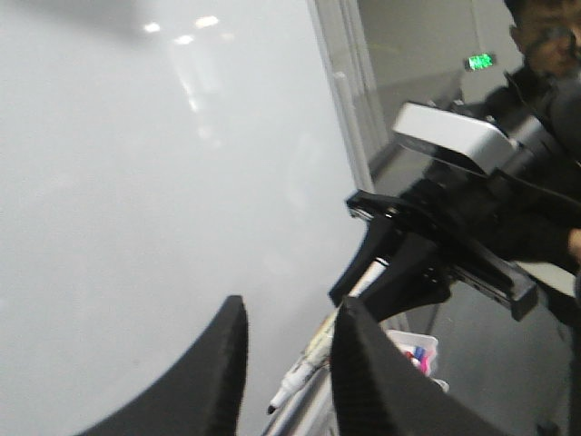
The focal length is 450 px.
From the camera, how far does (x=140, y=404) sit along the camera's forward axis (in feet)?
0.22

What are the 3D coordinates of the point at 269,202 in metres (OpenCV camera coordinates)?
(-0.025, 0.003, 0.514)

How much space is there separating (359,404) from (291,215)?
0.47 meters

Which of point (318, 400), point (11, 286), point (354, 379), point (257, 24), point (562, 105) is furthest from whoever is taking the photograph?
point (318, 400)

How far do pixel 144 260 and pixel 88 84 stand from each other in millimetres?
140

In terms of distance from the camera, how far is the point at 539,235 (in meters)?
1.00

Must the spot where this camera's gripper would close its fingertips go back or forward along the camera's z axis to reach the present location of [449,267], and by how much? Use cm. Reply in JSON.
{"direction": "forward", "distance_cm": 18.4}

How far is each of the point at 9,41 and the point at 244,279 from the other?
287 millimetres

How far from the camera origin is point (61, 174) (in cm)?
31.0

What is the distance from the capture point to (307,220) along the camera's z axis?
1.912 feet

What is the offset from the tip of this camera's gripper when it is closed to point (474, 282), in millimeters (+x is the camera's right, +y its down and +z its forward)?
(118, 20, 174)

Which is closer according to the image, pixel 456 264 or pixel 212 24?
pixel 456 264

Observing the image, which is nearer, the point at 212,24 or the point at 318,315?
the point at 212,24

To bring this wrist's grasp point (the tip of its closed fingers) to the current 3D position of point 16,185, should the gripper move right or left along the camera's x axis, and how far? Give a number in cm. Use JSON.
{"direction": "left", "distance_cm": 17.3}

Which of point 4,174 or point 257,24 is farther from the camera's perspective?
point 257,24

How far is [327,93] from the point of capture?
2.173 ft

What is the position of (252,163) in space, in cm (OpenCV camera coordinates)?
(-4.2, -4.1, 49.3)

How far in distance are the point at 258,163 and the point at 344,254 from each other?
235 mm

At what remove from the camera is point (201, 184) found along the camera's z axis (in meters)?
0.42

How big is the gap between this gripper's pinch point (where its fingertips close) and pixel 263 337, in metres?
0.39

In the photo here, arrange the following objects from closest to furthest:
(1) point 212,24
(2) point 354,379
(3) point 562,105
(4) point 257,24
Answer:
(2) point 354,379
(3) point 562,105
(1) point 212,24
(4) point 257,24

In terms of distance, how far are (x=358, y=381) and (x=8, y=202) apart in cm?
27.3

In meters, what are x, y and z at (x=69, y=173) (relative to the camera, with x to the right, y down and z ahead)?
(-0.154, -0.019, 0.314)

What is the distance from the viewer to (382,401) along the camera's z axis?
0.07 meters

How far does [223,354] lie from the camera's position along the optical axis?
82 millimetres

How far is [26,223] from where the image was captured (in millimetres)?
289

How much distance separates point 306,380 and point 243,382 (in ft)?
0.68
